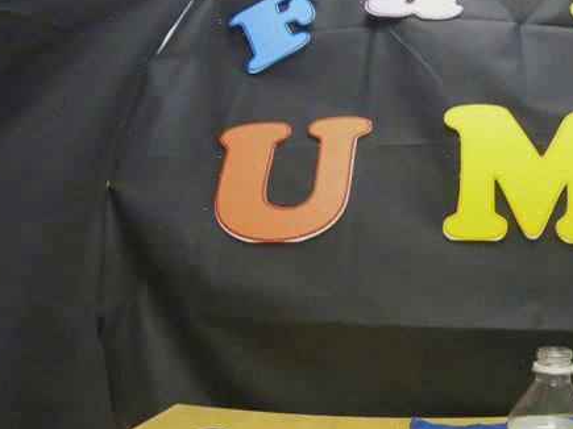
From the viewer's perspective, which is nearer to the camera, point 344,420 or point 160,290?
point 344,420

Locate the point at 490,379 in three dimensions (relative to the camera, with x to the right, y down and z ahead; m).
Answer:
(0.321, 0.295, 0.563)

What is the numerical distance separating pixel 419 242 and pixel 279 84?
0.490 metres

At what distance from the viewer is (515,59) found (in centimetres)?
70.9

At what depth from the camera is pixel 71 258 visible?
29.33 inches

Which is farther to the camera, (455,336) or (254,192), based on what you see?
(254,192)

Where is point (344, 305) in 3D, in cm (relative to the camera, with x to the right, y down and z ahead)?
(9.3, 16.8, 66.2)

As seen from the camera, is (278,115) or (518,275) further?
(278,115)

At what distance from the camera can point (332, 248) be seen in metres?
0.702

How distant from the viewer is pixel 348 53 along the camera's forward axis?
0.850 metres

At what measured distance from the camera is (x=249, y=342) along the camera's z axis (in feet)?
2.306

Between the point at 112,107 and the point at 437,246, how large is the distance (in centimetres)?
76.5

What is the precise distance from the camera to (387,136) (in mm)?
748

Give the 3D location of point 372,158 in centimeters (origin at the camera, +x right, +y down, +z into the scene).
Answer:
(14.5, -11.5, 74.0)

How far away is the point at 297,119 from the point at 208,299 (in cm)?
41.7

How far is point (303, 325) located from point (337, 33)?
0.708 m

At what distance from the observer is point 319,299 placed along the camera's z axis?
678mm

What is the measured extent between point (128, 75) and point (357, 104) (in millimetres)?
548

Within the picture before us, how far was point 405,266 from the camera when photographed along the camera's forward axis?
654 millimetres

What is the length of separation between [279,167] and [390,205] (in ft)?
0.739

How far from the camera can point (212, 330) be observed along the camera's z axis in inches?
28.59
